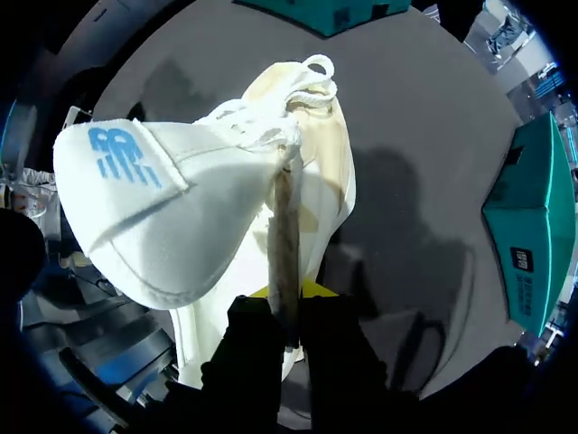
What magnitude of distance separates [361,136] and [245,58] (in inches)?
9.81

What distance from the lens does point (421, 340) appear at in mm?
205

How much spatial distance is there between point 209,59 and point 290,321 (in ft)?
1.43

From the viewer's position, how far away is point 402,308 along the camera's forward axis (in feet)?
0.71

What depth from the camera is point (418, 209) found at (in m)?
0.22

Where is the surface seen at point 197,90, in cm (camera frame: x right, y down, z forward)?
(-17.1, -21.6, 27.1)

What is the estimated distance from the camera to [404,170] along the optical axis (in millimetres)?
219

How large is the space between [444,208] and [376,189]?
0.12m

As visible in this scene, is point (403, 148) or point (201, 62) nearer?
point (403, 148)

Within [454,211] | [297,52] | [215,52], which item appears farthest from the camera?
[215,52]

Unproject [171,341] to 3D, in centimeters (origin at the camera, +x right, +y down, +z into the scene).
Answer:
(-47.0, 51.9, 50.5)

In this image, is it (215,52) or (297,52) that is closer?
(297,52)

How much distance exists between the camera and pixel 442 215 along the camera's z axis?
0.21m

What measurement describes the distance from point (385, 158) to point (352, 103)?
90 millimetres

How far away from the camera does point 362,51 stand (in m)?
0.23

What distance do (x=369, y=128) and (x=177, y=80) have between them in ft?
1.26

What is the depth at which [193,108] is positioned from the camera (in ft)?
0.89

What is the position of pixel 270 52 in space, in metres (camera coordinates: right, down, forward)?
(-0.035, -0.272, 0.251)

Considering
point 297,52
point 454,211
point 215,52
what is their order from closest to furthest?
point 454,211, point 297,52, point 215,52

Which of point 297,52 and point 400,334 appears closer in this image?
point 400,334

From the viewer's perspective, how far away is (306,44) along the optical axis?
241 millimetres

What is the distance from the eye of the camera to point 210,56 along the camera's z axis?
10.65 inches

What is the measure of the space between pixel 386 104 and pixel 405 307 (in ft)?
0.97
